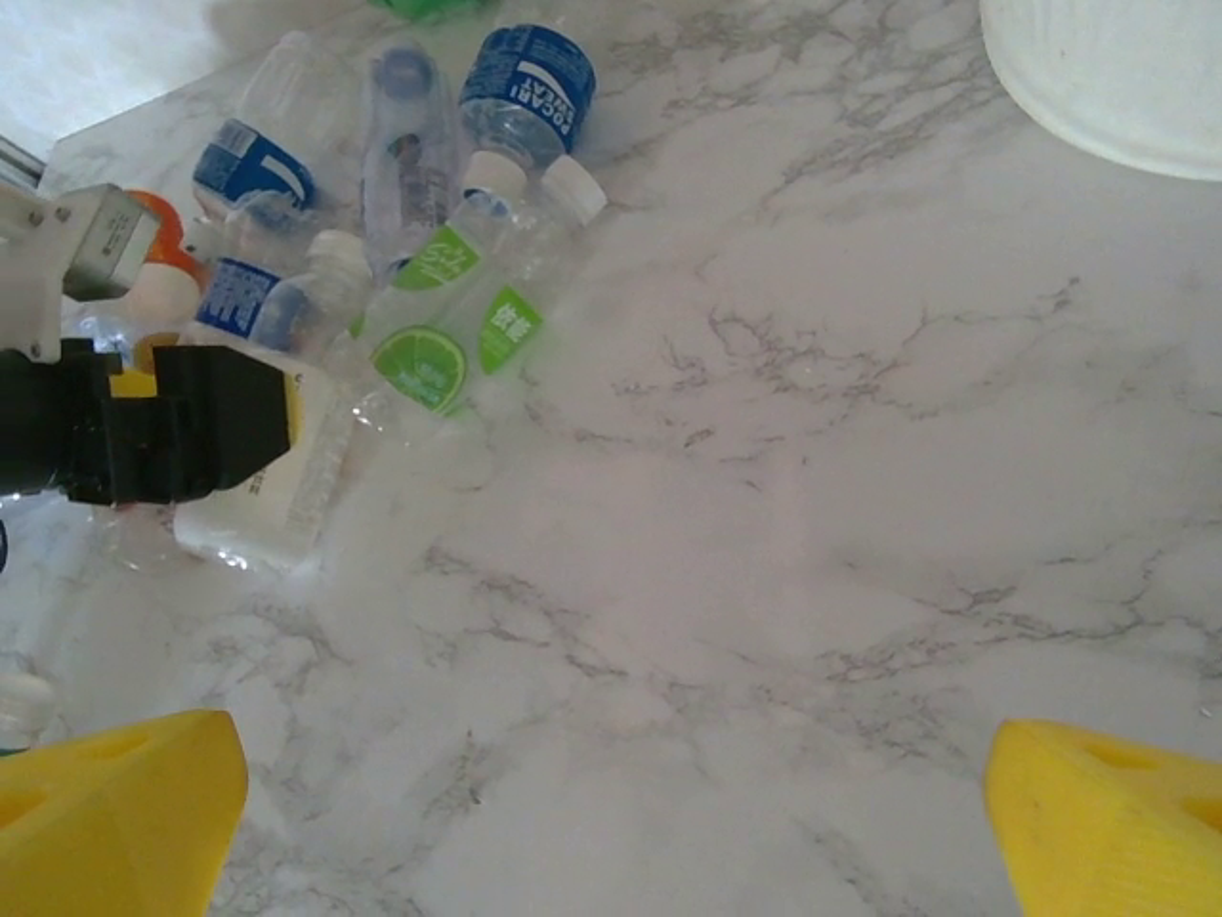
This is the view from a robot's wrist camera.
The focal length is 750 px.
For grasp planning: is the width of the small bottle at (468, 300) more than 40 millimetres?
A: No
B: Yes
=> B
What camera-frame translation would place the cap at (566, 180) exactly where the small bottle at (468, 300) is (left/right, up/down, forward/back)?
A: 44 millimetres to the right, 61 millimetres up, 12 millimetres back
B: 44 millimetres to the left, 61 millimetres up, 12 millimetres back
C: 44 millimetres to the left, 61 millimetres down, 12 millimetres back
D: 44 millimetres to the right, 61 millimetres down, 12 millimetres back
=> C
